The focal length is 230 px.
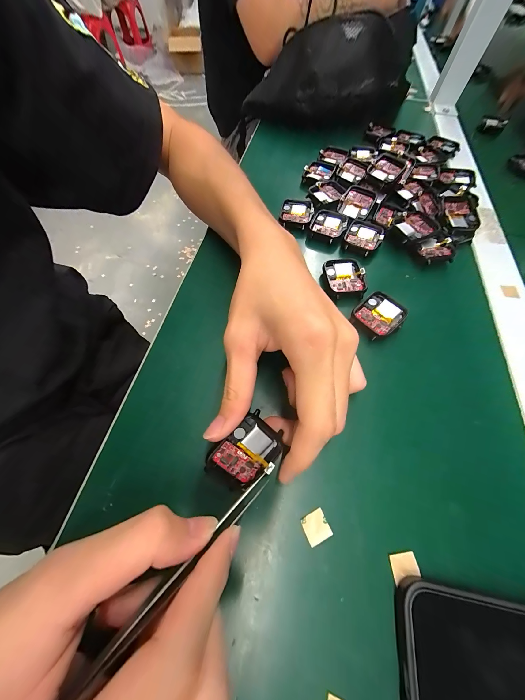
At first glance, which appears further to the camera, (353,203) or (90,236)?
(90,236)

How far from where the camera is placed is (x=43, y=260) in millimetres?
239

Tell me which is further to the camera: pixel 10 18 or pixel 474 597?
pixel 10 18

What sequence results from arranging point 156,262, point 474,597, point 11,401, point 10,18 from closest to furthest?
point 474,597
point 10,18
point 11,401
point 156,262

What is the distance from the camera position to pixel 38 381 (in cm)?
27.4

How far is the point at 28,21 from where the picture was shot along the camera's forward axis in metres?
0.150

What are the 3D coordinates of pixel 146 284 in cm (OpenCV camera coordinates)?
(-60.9, -34.5, 119.1)

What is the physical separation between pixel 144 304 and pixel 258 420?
3.831ft

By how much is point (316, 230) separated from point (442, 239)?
0.134 m

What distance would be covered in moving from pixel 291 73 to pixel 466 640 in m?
0.789

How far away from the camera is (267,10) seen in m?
0.473

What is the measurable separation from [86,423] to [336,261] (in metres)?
0.363

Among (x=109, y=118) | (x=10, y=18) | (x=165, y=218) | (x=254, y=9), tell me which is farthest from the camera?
(x=165, y=218)

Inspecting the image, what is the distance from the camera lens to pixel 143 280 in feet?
3.959

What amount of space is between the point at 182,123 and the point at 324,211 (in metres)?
0.193

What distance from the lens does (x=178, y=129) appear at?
0.844 feet

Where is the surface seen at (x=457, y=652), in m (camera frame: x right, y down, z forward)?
(0.096, 0.149, 0.111)

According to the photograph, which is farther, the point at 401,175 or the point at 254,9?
the point at 254,9

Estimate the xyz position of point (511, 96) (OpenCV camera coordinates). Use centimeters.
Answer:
(133.2, -135.7, 120.8)

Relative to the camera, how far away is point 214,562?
103mm

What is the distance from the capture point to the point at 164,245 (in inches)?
52.18

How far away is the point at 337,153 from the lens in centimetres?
31.9

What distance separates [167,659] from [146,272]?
55.13 inches
